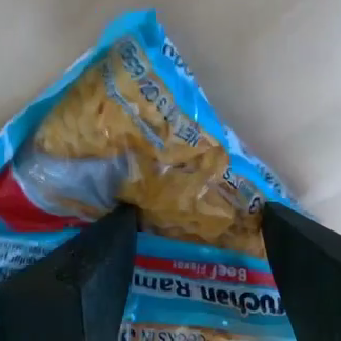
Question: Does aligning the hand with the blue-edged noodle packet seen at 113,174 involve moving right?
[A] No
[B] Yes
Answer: [A]

